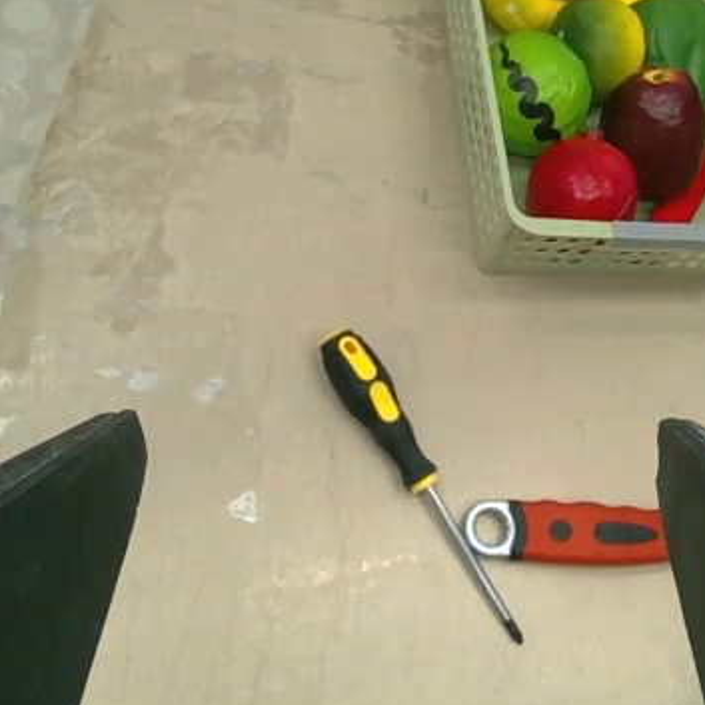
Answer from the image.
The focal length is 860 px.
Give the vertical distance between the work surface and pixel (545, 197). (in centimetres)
roughly 5.3 cm
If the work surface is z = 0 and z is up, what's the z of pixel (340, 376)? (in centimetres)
roughly 2.3 cm
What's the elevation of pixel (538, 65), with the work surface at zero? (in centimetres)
roughly 7.9 cm
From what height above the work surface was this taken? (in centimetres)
roughly 48.5 cm
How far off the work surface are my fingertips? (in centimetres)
roughly 34.4 cm
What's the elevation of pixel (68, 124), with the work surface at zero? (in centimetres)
roughly 0.0 cm
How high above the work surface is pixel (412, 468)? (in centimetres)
roughly 1.7 cm
